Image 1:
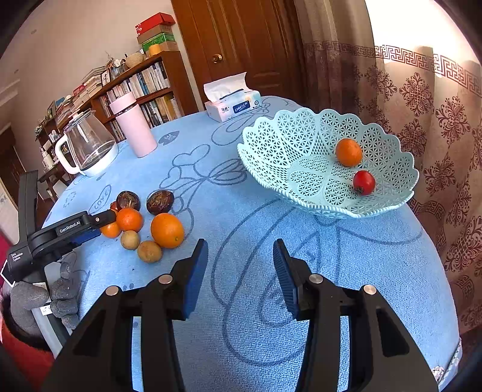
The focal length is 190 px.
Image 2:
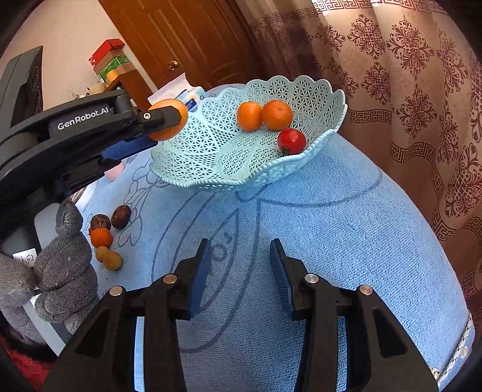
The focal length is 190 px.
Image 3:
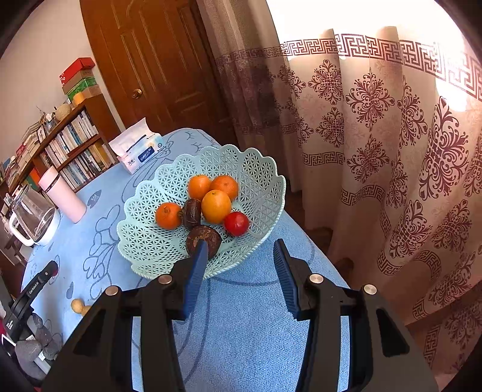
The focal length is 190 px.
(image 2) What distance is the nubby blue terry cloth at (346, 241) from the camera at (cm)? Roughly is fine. roughly 10 cm
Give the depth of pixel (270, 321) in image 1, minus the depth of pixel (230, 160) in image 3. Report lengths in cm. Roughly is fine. -16 cm
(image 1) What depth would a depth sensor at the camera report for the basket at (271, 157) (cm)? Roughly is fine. roughly 24 cm
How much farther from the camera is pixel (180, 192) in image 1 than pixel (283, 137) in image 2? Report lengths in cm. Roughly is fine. 9 cm
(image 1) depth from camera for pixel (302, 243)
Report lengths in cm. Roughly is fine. roughly 16 cm
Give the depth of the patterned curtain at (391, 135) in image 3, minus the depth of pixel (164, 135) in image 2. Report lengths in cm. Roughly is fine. 17 cm
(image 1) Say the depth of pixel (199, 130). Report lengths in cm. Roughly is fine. roughly 41 cm
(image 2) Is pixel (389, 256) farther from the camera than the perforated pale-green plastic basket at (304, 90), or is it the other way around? the perforated pale-green plastic basket at (304, 90)
